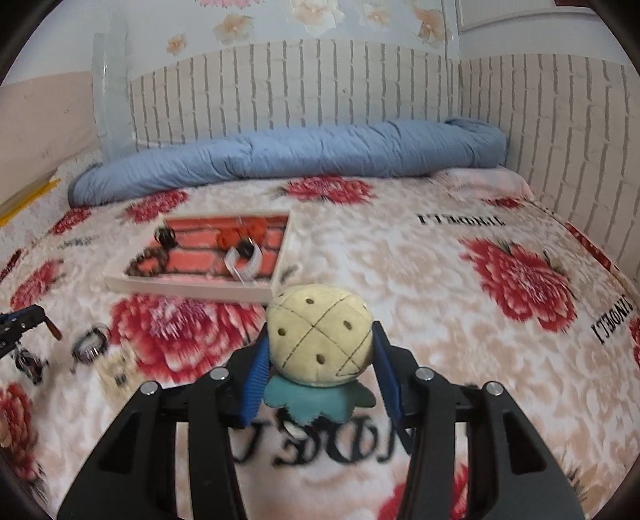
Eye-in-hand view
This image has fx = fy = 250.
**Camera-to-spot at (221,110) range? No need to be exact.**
1.00 meters

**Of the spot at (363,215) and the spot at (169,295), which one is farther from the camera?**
the spot at (363,215)

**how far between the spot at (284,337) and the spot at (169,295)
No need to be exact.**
0.31 meters

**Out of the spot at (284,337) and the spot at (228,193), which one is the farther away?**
the spot at (228,193)

